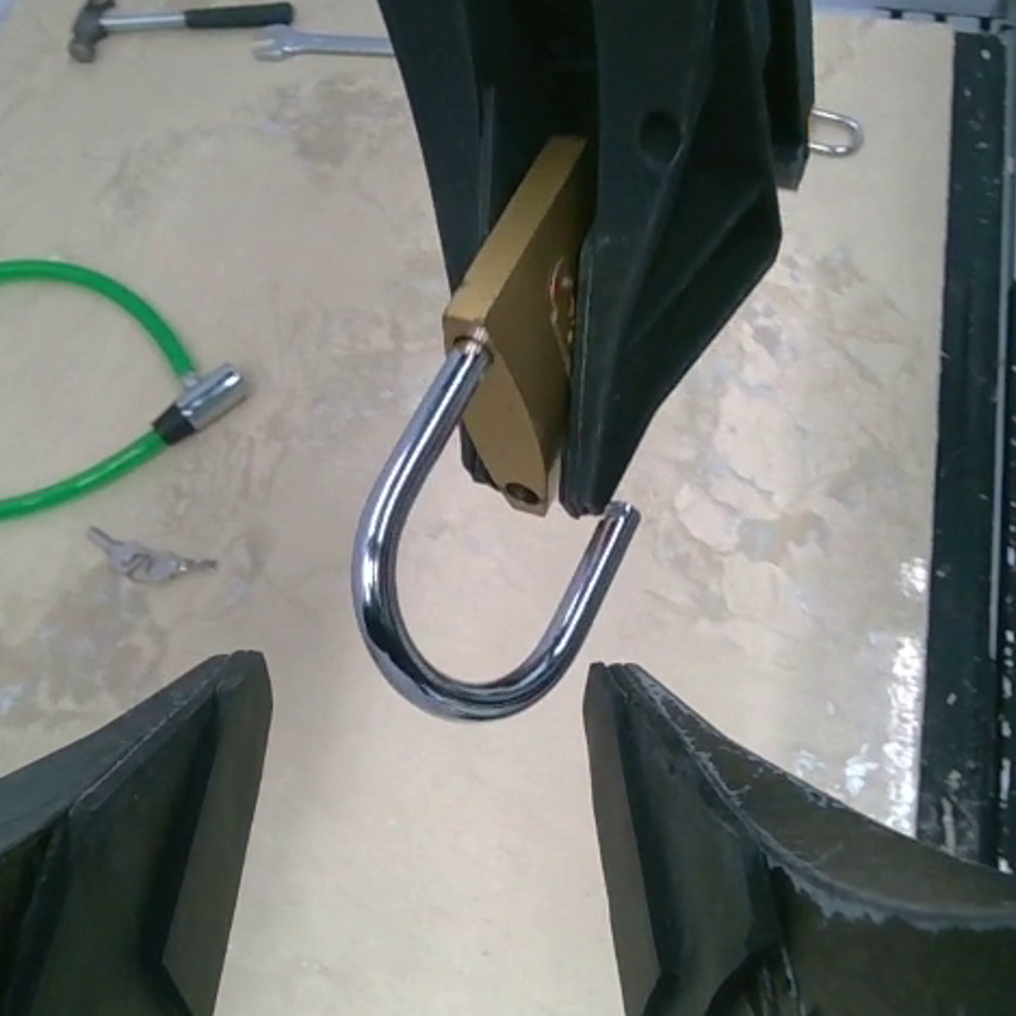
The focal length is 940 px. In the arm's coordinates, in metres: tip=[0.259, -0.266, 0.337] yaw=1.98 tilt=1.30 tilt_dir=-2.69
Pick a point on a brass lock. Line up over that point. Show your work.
Brass lock: at (514, 297)
Going straight down, the gripper lands at: (451, 722)
Error right in the picture ≈ 0.015 m
Error up in the picture ≈ 0.071 m
Picture right, in the arm's axes = (cos(yaw), sin(yaw)) = (cos(1.98), sin(1.98)) = (-0.398, 0.917)
Picture up, in the arm's axes = (-sin(yaw), cos(yaw)) = (-0.917, -0.398)
Move = error right × picture right + error up × picture up = 0.015 × (-0.398, 0.917) + 0.071 × (-0.917, -0.398) = (-0.071, -0.015) m
Target = tip + move = (0.259, -0.266) + (-0.071, -0.015) = (0.188, -0.281) m
Distance to move = √((-0.071)² + (-0.015)²) = 0.073 m
Lined up already (within 0.02 m)? 0.073 ≥ 0.02, so no
